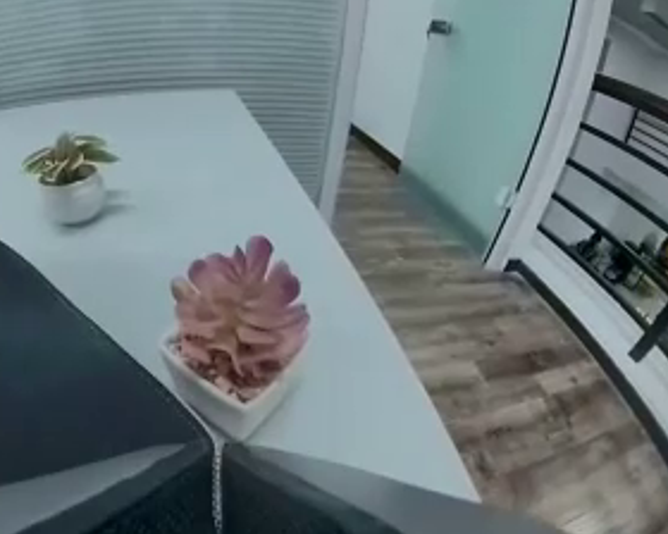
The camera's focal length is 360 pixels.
The depth of the spot at column 103, row 141 is 24.7 cm.
The image puts the spot at column 146, row 299 at a depth of 21.1 cm.
Seen from the camera, the spot at column 318, row 53 lies at a depth of 99.1 cm.
In camera coordinates, the spot at column 370, row 32 has a depth of 238.9 cm.
